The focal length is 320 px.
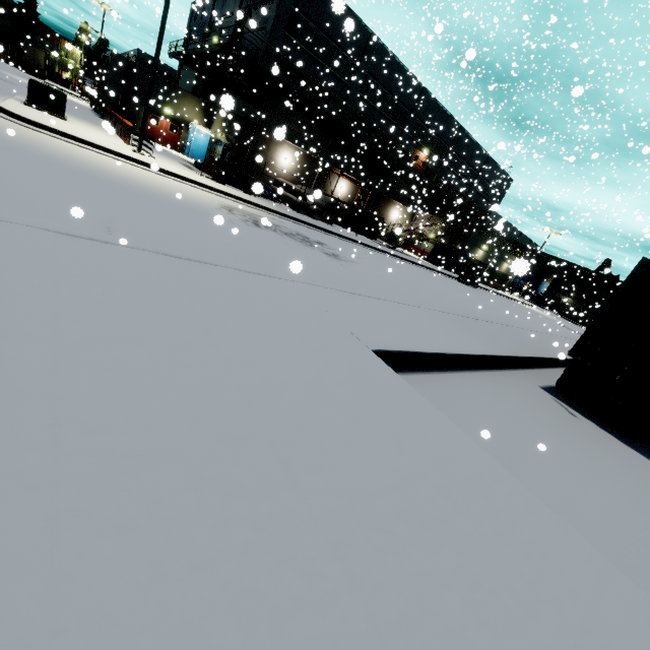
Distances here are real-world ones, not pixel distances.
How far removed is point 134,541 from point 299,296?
4706 mm

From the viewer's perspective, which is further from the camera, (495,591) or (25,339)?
(25,339)

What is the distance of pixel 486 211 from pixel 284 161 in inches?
1356

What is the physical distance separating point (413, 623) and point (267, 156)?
30.9 m

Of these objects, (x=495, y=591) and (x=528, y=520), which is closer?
(x=495, y=591)

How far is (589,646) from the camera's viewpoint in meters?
2.02

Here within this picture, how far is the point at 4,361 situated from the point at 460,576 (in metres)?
3.26

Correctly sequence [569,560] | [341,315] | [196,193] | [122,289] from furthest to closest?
[196,193], [341,315], [122,289], [569,560]

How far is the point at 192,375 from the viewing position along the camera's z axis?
2744 mm

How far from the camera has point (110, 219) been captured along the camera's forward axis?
626cm

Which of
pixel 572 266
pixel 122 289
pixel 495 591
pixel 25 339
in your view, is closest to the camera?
pixel 495 591

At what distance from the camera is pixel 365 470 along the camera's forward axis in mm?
2584

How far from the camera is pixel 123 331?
2.92m

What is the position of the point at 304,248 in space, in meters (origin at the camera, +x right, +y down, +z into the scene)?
(-0.80, -2.95, 12.50)

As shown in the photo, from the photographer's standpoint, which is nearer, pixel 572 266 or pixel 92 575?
pixel 92 575

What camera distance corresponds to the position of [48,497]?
5.06 ft

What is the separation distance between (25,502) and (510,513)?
339 centimetres

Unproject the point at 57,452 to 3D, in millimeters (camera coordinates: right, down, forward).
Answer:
(-1434, 683, 1741)

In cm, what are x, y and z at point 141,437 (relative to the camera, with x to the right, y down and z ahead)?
(-114, 70, 203)

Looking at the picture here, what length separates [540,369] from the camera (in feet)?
37.8

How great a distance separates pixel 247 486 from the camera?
2018 mm

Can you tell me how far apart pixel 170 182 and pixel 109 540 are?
14827mm

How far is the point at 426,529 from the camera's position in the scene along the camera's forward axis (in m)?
2.31
